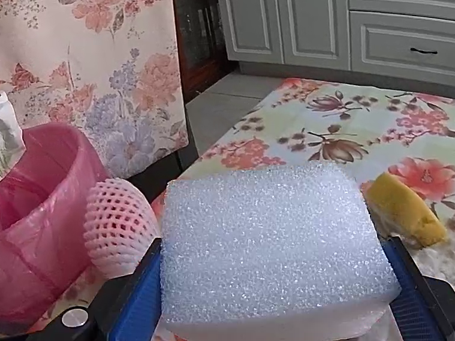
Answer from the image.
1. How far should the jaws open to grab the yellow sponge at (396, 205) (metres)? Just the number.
0.030
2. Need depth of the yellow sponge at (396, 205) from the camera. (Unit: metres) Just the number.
0.257
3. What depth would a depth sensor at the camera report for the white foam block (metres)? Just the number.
0.103
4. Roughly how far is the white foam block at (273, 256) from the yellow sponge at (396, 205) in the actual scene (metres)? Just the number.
0.177
